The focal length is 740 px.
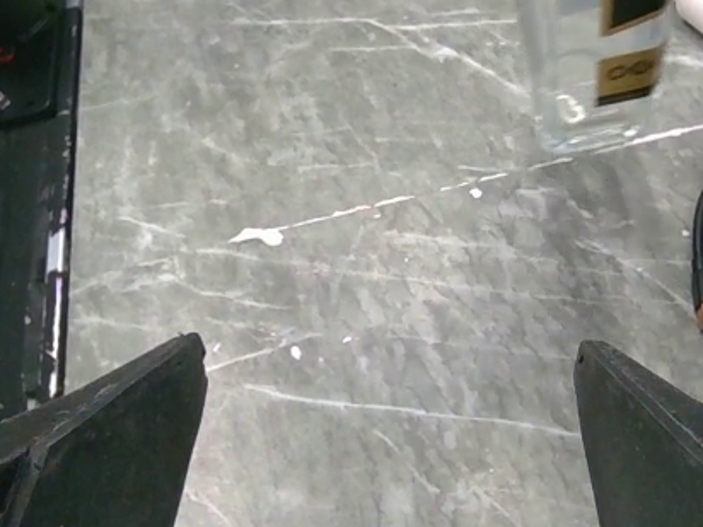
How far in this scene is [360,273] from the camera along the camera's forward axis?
1.415 feet

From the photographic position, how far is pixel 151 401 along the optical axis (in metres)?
0.124

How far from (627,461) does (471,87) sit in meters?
0.408

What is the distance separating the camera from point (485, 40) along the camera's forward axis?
507mm

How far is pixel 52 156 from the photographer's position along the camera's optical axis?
1.728 feet

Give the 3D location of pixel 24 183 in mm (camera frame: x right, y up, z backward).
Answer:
(-219, 54, -518)

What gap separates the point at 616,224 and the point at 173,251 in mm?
266

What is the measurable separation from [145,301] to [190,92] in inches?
6.53

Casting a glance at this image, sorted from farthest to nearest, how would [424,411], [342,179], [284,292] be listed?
[342,179] → [284,292] → [424,411]

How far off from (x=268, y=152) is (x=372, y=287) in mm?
128

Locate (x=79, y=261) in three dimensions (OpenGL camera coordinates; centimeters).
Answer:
(-16.8, 0.1, -47.6)

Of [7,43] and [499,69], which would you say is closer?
[499,69]

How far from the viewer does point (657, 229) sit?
0.406 metres

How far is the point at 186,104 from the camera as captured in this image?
0.528 meters

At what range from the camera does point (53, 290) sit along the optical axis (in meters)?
0.468

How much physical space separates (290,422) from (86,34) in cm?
36.9

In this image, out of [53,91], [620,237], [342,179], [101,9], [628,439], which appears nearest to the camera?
[628,439]

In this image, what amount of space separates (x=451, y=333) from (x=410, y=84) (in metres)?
0.187

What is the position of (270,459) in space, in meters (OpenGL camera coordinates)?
(-0.041, -0.101, -0.385)

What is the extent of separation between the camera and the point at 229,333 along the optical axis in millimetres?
428

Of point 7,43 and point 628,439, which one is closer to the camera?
point 628,439

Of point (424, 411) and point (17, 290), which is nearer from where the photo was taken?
point (424, 411)

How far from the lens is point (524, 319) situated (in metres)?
0.395
